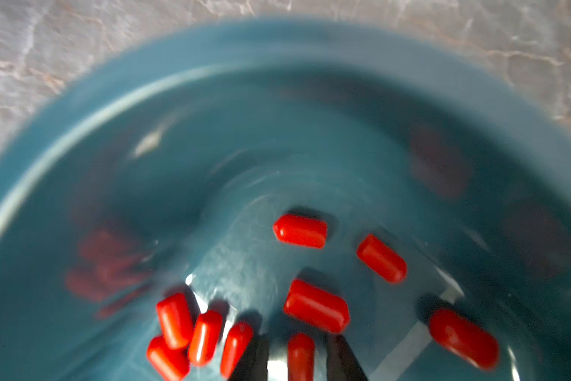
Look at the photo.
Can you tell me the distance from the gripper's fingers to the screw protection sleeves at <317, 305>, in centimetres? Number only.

2.1

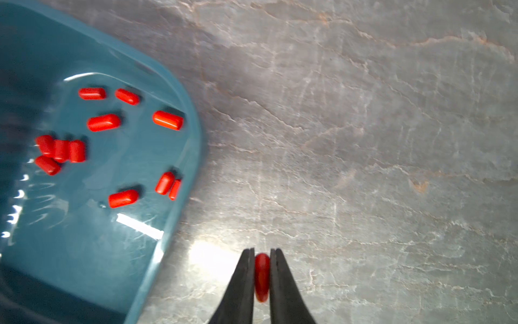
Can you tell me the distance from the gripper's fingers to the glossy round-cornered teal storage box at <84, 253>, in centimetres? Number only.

18.1

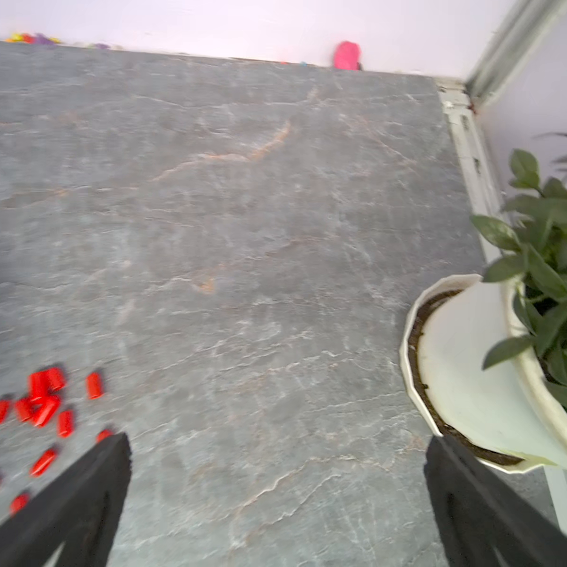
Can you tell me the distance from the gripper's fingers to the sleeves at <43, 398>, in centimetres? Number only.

25.3

